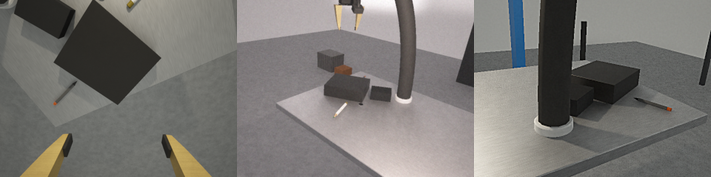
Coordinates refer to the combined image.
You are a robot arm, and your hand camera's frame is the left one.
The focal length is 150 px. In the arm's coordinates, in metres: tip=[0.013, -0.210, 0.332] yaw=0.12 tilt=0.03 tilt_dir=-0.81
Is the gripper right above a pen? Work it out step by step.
Pen: at (64, 93)
Going straight down, the gripper lands at: (116, 56)
Gap right in the image ≈ -0.162 m
Gap up in the image ≈ -0.132 m
Image right, in the arm's axes = (cos(yaw), sin(yaw)) = (cos(0.12), sin(0.12)) = (0.993, 0.120)
Image up, in the arm's axes = (-sin(yaw), cos(yaw)) = (-0.120, 0.993)
Move = gap right × image right + gap up × image up = -0.162 × (0.993, 0.120) + (-0.132) × (-0.120, 0.993) = (-0.145, -0.151) m
New position = tip + move = (0.013, -0.210) + (-0.145, -0.151) = (-0.132, -0.361) m
Length of the move = √((-0.145)² + (-0.151)²) = 0.209 m
Lined up (within 0.02 m)? 0.209 ≥ 0.02, so no
